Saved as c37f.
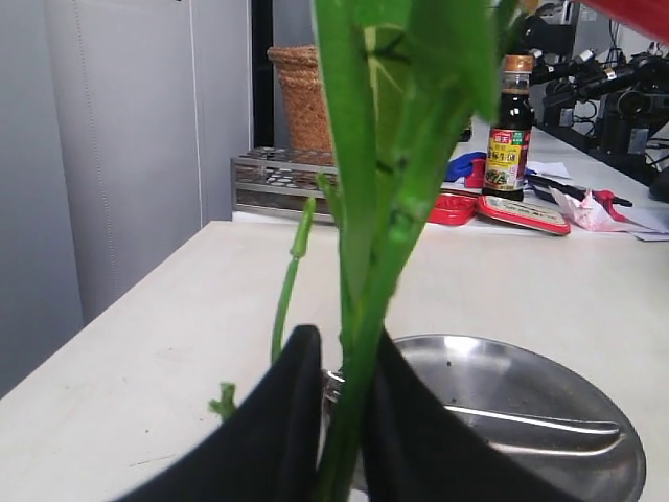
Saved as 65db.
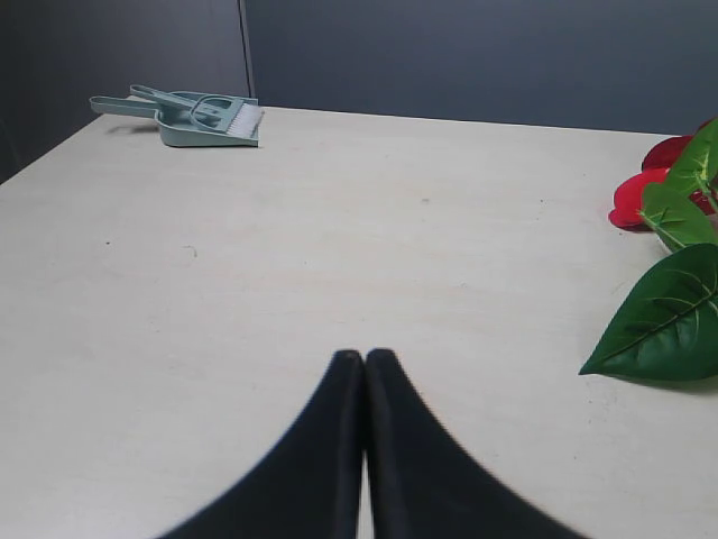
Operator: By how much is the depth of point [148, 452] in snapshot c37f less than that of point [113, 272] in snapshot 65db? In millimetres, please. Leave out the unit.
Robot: 76
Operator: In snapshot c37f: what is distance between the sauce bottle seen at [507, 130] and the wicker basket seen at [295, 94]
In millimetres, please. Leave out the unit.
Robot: 353
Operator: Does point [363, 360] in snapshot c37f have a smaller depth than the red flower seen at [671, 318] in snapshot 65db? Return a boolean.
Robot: true
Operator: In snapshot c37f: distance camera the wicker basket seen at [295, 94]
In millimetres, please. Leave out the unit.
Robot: 883
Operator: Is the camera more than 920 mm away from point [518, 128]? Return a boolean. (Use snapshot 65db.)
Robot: false
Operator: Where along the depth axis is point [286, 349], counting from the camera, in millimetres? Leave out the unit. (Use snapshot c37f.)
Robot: 102
